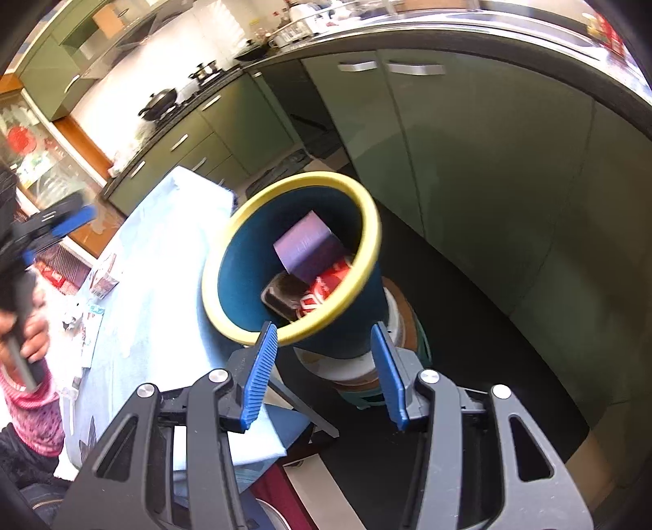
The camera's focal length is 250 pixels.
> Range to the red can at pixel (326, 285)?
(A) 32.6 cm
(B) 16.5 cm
(A)
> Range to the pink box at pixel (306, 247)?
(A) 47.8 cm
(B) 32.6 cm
(B)
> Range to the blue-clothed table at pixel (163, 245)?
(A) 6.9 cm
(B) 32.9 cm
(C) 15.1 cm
(B)
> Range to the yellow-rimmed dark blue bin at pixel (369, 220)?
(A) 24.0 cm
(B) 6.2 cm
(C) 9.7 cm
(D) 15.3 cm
(A)
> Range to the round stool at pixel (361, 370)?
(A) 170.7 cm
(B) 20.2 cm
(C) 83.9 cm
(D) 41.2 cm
(D)
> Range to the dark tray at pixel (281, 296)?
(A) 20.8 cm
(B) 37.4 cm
(B)
